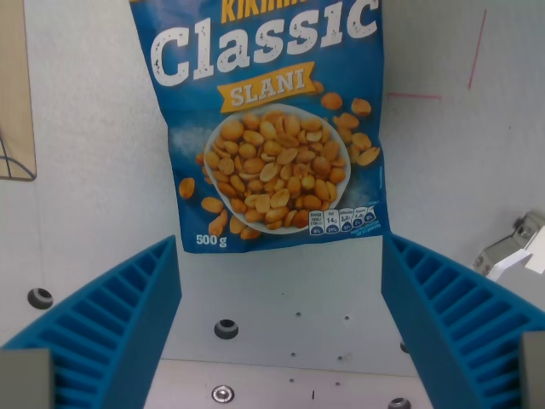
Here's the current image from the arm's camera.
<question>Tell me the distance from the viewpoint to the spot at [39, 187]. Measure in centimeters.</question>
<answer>34.6 cm</answer>
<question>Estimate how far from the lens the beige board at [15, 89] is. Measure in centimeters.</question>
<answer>31.9 cm</answer>
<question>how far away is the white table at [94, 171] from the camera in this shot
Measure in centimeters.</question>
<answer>34.1 cm</answer>
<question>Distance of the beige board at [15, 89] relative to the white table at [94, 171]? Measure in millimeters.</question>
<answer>67 mm</answer>
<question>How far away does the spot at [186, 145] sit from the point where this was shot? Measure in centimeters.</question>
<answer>30.9 cm</answer>
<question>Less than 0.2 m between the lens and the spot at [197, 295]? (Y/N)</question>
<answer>N</answer>
